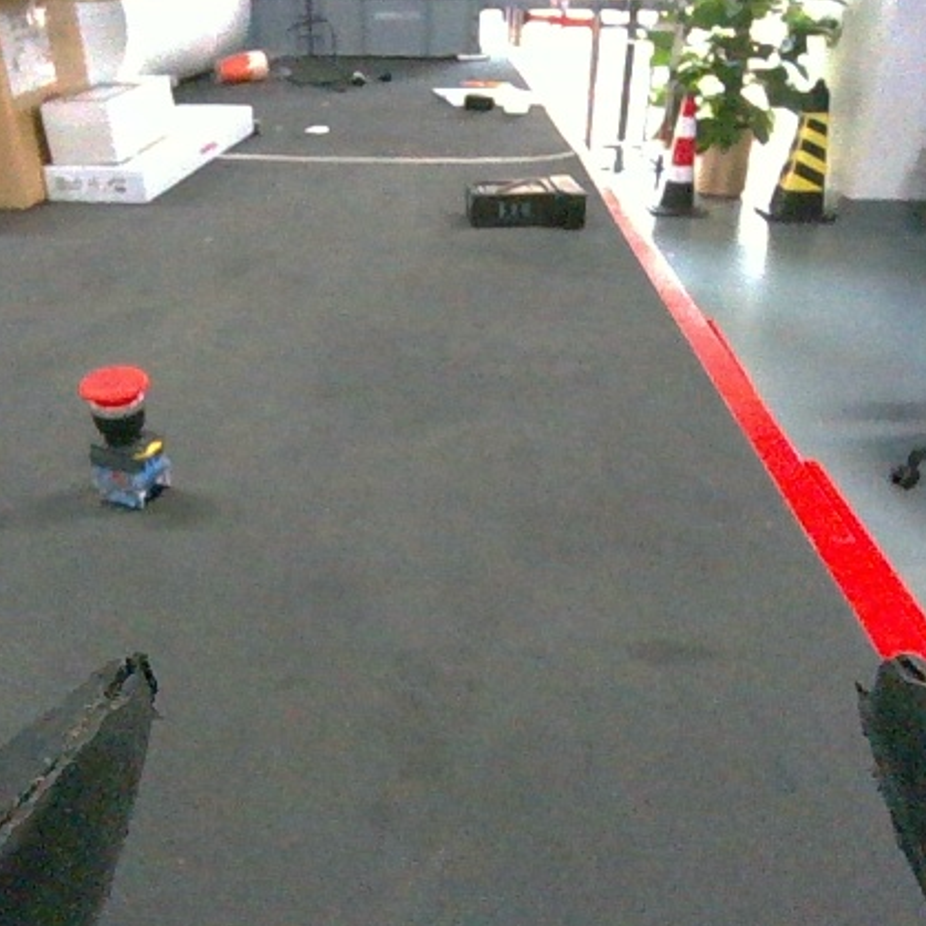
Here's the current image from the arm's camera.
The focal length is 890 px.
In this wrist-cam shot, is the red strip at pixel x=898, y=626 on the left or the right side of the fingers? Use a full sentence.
With the gripper as reference, the red strip at pixel x=898, y=626 sits to the right.
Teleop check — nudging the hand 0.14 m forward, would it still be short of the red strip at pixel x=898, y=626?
Yep
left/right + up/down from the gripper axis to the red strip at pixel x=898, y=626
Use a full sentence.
The sideways and vertical offset from the gripper's axis to the red strip at pixel x=898, y=626 is 0.230 m right and 0.221 m down.
